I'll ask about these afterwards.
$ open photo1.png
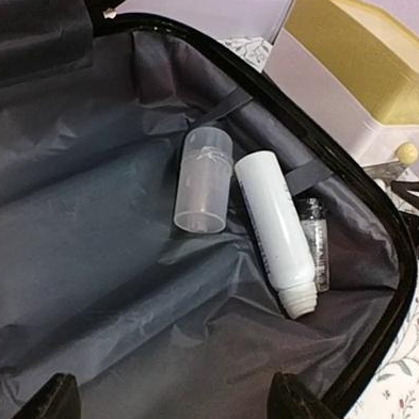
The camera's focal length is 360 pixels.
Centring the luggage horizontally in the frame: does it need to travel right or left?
Right
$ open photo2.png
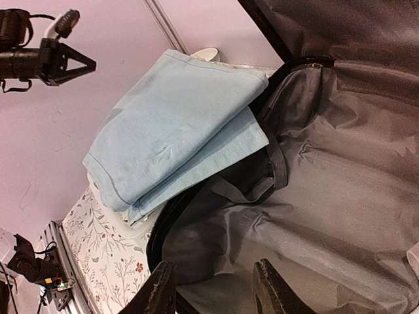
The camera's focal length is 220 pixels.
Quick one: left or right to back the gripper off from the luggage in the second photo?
Left
